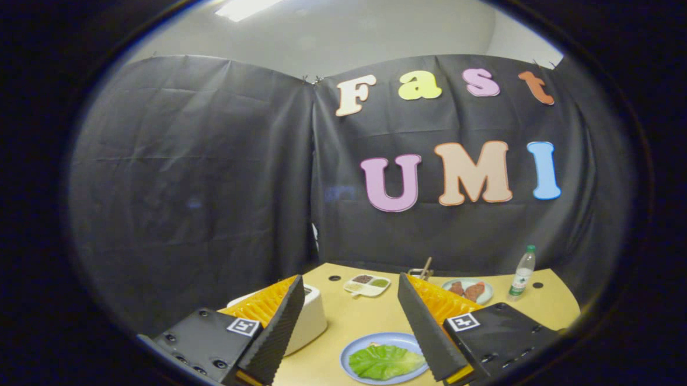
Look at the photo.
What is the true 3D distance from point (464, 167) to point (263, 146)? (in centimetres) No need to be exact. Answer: The distance is about 103 cm.
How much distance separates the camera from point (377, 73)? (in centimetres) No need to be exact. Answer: About 104 cm.
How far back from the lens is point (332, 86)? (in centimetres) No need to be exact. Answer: Depth: 123 cm.
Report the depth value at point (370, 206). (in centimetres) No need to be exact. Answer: Roughly 103 cm.
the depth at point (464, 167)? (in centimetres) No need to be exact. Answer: 77 cm or so.
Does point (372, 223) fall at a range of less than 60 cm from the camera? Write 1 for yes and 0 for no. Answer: 0
